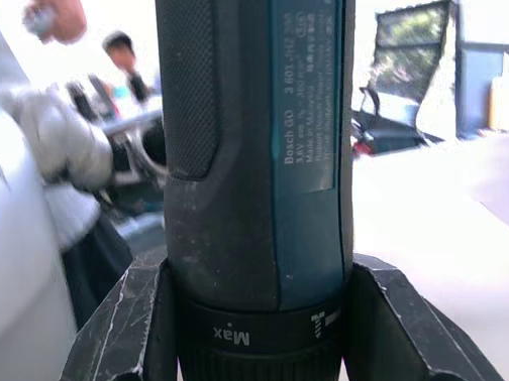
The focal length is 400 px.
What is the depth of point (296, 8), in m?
0.06
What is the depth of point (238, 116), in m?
0.06
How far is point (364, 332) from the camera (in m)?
0.07
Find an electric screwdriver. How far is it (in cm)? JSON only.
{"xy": [256, 46], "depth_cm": 6.0}
